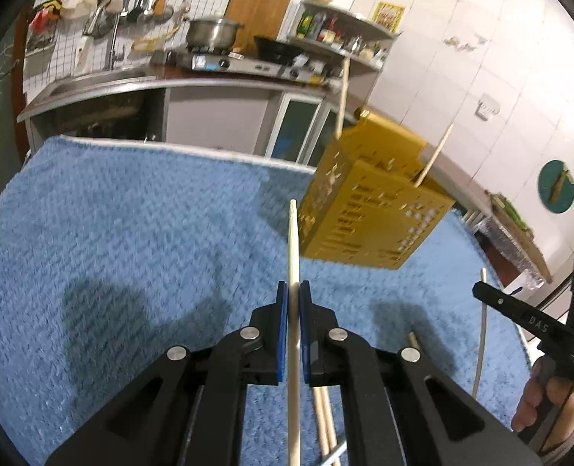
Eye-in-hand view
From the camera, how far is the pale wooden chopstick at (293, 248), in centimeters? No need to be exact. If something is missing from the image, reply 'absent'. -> 14cm.
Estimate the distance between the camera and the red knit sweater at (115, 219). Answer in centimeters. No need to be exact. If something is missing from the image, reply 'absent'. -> absent
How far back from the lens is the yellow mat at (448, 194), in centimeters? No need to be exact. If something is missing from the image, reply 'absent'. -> absent
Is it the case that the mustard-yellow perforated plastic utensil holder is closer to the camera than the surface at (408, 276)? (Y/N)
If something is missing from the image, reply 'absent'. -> Y.
